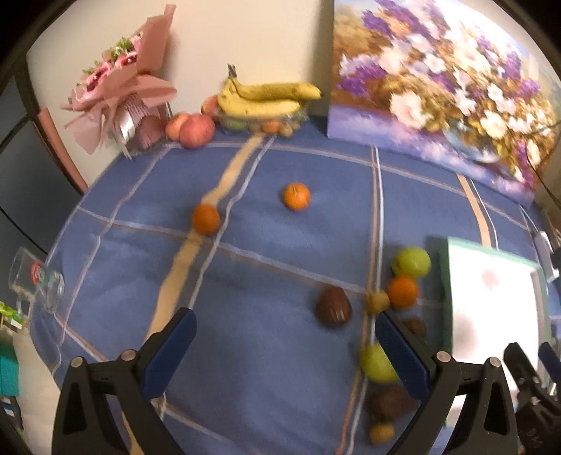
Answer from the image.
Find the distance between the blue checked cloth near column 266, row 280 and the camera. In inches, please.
9.2 inches

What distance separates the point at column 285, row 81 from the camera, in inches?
14.4 inches

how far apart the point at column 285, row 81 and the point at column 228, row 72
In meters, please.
0.141 meters

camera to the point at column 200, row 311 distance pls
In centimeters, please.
21.6 centimeters

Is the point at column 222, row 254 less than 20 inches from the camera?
yes

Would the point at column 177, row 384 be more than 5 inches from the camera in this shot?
yes

